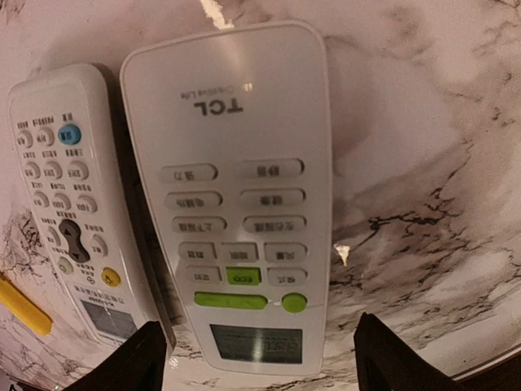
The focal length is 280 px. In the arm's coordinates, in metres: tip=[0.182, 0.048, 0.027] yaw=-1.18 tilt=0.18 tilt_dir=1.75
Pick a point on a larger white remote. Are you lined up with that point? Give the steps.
Larger white remote: at (237, 163)
Spot straight below the gripper: (262, 325)
Offset right in the picture ≈ -0.006 m
Offset up in the picture ≈ 0.063 m
Picture right, in the arm's axes = (cos(yaw), sin(yaw)) = (cos(-1.18), sin(-1.18)) = (0.381, -0.925)
Picture up, in the arm's axes = (-sin(yaw), cos(yaw)) = (0.925, 0.381)
Move = offset right × picture right + offset up × picture up = -0.006 × (0.381, -0.925) + 0.063 × (0.925, 0.381) = (0.056, 0.030) m
Goal = tip + move = (0.182, 0.048) + (0.056, 0.030) = (0.238, 0.078) m
Distance to move = √(0.056² + 0.030²) = 0.064 m
Lined up (within 0.02 m)? 0.064 ≥ 0.02, so no
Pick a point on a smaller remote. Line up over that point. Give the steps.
Smaller remote: at (66, 204)
Spot straight below the gripper: (262, 325)
Offset right in the picture ≈ -0.065 m
Offset up in the picture ≈ 0.050 m
Picture right, in the arm's axes = (cos(yaw), sin(yaw)) = (cos(-1.18), sin(-1.18)) = (0.381, -0.925)
Picture up, in the arm's axes = (-sin(yaw), cos(yaw)) = (0.925, 0.381)
Move = offset right × picture right + offset up × picture up = -0.065 × (0.381, -0.925) + 0.050 × (0.925, 0.381) = (0.021, 0.079) m
Goal = tip + move = (0.182, 0.048) + (0.021, 0.079) = (0.203, 0.127) m
Distance to move = √(0.021² + 0.079²) = 0.082 m
Lined up to begin with (within 0.02 m)? 0.082 ≥ 0.02, so no
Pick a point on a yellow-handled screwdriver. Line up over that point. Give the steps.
Yellow-handled screwdriver: at (24, 308)
Spot straight below the gripper: (262, 325)
Offset right in the picture ≈ -0.190 m
Offset up in the picture ≈ -0.062 m (as if seen from straight overhead; perspective puts the point's pixel above the landing spot)
Picture right, in the arm's axes = (cos(yaw), sin(yaw)) = (cos(-1.18), sin(-1.18)) = (0.381, -0.925)
Picture up, in the arm's axes = (-sin(yaw), cos(yaw)) = (0.925, 0.381)
Move = offset right × picture right + offset up × picture up = -0.190 × (0.381, -0.925) + (-0.062) × (0.925, 0.381) = (-0.130, 0.152) m
Goal = tip + move = (0.182, 0.048) + (-0.130, 0.152) = (0.052, 0.200) m
Distance to move = √((-0.130)² + 0.152²) = 0.200 m
Lined up to begin with (within 0.02 m)? 0.200 ≥ 0.02, so no
